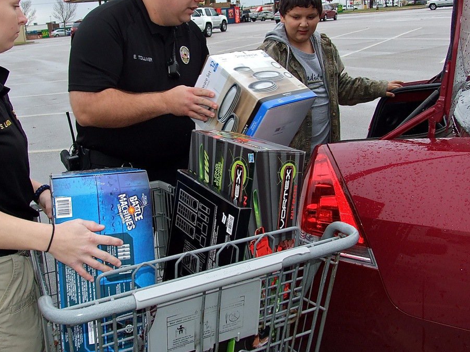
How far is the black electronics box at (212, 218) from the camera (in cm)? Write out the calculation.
Endpoints: (186, 170), (186, 275)
Real size ≈ 35.3 cm
Size in pixels = 275 - 170 = 105 px
Focal length ≈ 490 px
Depth = focal length × real size / size in pixels = 490 × 35.3 / 105 = 164.7 cm
